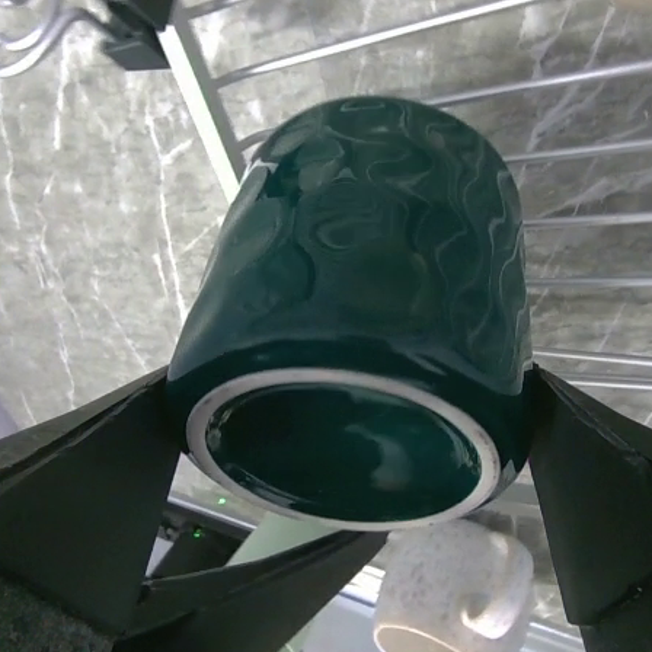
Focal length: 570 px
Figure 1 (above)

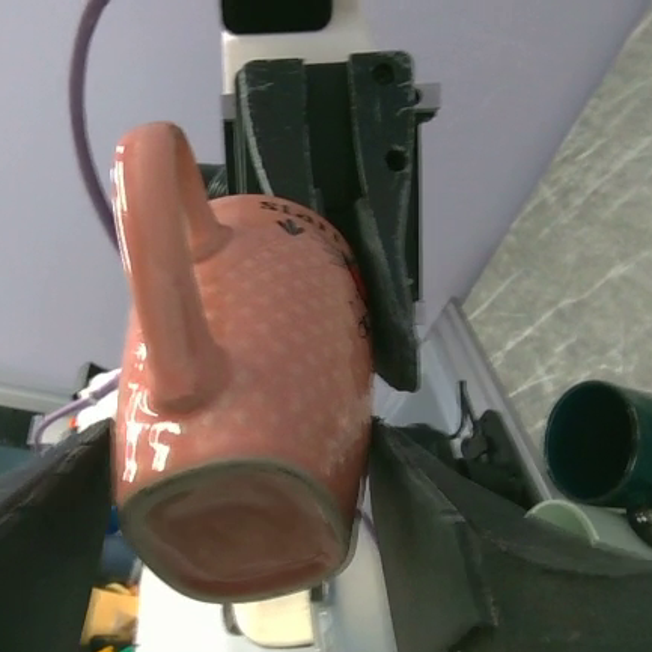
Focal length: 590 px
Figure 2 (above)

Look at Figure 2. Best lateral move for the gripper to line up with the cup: right.
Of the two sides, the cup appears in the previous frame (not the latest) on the right.
